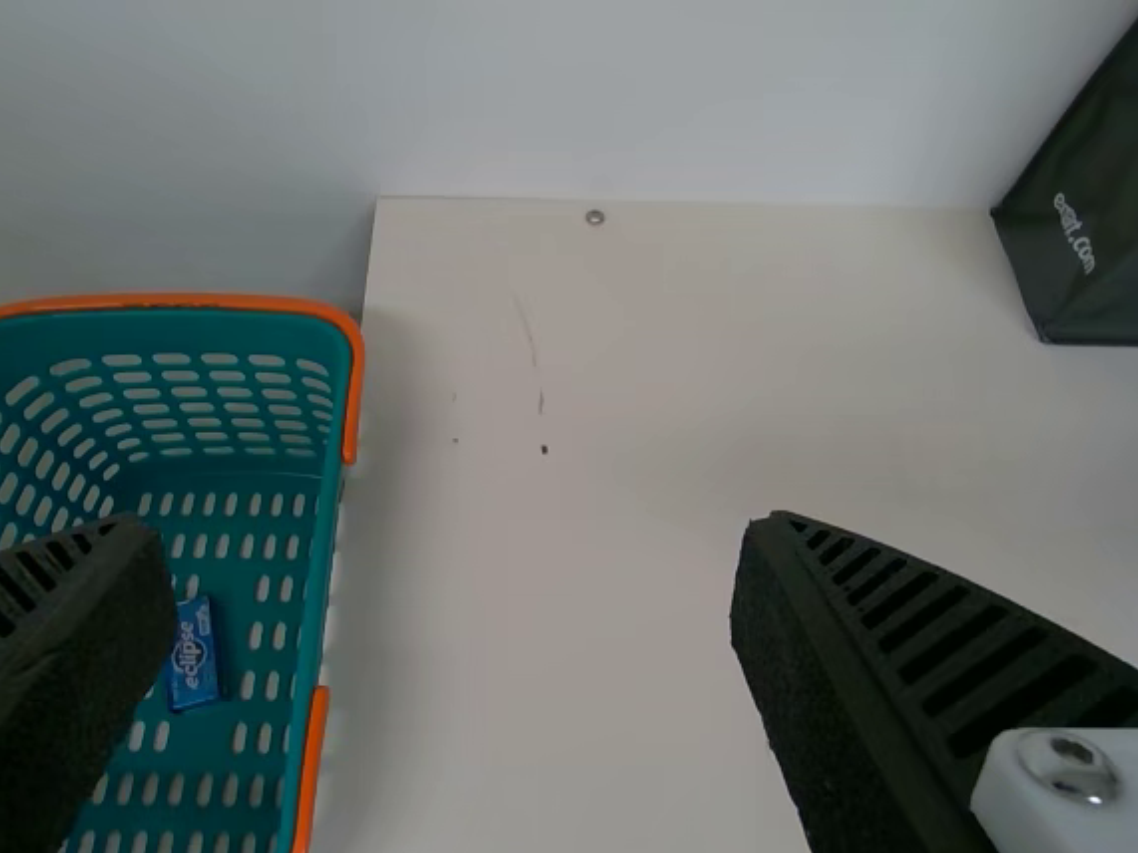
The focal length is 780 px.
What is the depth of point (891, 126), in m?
0.554
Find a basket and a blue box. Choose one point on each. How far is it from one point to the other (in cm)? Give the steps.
Basket: pixel (196, 413), depth ≈ 58.8 cm
Blue box: pixel (192, 666), depth ≈ 55.2 cm
Gap in the image plane ≈ 18.3 cm
Depth gap = 58.8 − 55.2 = 3.6 cm
Total distance = √(gap in the image plane² + depth gap²) = √(18.3² + 3.6²) = 18.7 cm
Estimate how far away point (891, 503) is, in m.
0.493
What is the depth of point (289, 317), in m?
0.498
